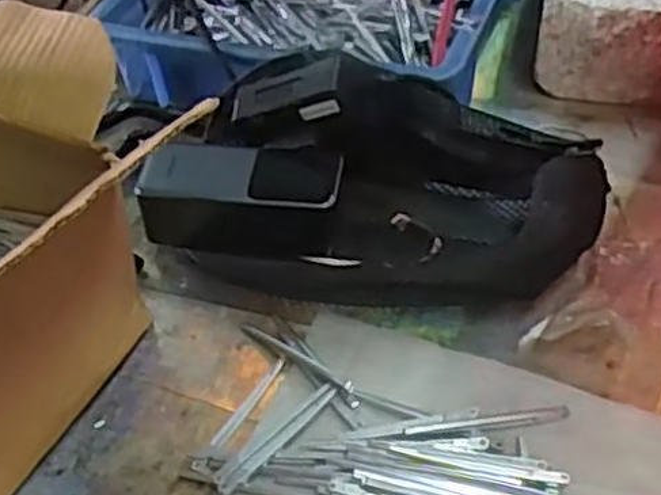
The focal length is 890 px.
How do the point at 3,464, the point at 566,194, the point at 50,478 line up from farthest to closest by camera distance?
the point at 566,194 > the point at 50,478 > the point at 3,464

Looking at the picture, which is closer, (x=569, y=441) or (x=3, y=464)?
(x=3, y=464)

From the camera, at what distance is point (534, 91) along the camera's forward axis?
0.685m

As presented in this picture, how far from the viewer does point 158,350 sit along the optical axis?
0.533 meters

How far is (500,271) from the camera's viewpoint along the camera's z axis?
1.793 feet

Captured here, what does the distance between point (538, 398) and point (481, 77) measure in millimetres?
302

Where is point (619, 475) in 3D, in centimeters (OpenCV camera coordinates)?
(14.4, 11.5, 45.6)

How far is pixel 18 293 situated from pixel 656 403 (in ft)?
1.102

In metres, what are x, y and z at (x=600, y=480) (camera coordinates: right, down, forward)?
(0.134, 0.118, 0.454)

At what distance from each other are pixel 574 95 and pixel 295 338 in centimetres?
28.9

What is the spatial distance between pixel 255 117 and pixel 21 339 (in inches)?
9.72

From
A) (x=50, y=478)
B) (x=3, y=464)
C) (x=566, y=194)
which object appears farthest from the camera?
(x=566, y=194)

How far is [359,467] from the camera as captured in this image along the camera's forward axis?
45.5 centimetres

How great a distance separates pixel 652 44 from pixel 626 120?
53 mm

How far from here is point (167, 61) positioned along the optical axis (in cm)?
64.5

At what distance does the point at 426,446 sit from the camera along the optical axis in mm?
463

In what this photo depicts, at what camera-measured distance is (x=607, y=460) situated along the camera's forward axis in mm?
463

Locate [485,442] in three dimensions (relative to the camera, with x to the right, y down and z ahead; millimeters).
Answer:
(80, 102, 468)

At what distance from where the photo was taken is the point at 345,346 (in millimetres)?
522

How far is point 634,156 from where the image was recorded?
0.625m

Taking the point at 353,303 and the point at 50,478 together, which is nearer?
the point at 50,478

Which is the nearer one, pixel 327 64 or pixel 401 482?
pixel 401 482

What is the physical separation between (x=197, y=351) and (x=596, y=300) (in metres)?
0.237
